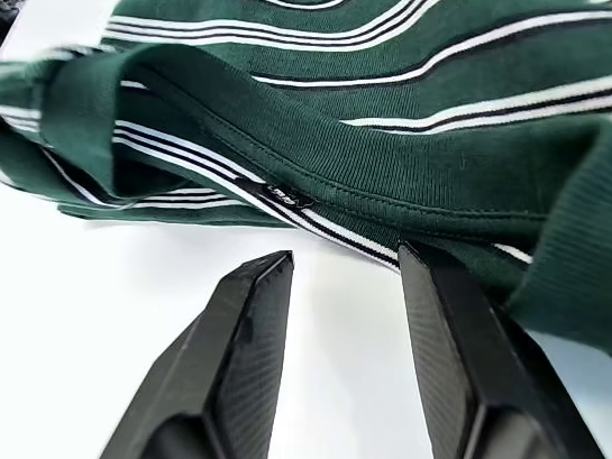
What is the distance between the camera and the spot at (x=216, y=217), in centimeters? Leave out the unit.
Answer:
14
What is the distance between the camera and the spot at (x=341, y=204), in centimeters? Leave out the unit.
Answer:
10
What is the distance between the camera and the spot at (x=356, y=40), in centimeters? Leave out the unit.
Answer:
14
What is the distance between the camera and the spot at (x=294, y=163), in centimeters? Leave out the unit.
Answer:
11
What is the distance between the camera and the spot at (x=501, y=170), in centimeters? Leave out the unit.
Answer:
9
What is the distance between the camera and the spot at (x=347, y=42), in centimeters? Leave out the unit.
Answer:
14
